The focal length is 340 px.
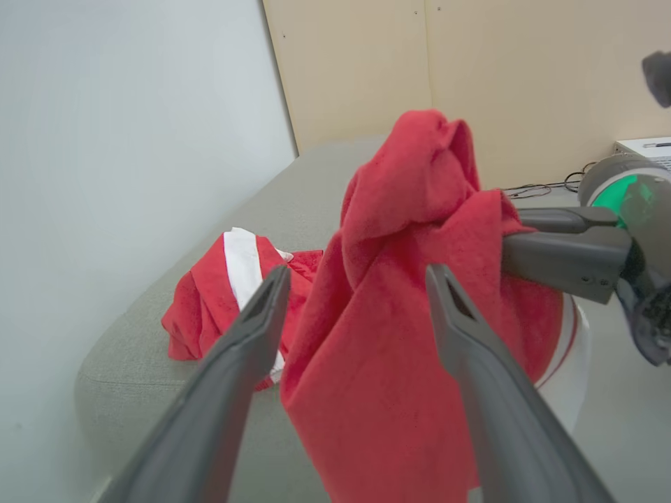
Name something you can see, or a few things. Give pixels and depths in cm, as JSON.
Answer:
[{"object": "beige wall panel", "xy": [500, 70], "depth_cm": 118.5}]

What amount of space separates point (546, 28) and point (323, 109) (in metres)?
0.83

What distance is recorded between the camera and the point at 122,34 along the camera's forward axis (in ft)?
2.01

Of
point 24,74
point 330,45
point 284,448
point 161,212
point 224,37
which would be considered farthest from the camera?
point 330,45

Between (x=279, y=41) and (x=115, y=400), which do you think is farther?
(x=279, y=41)

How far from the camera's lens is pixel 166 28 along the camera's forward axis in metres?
0.71

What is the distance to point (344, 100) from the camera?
1.30 m

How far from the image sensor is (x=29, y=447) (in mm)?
452

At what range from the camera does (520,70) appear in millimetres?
1175

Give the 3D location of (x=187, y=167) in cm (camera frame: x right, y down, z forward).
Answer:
(-33.3, -19.0, 78.2)

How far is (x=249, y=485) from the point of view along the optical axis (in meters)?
0.39

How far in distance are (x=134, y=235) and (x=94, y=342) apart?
0.649 feet

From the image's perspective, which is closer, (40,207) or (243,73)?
(40,207)

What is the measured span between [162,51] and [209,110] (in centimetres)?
17.2

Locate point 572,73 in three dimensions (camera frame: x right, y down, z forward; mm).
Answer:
(852, -645, 1150)

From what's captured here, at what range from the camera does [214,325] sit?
34.5 centimetres

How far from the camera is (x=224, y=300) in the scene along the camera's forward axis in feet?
1.17

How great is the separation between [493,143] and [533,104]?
7.70 inches
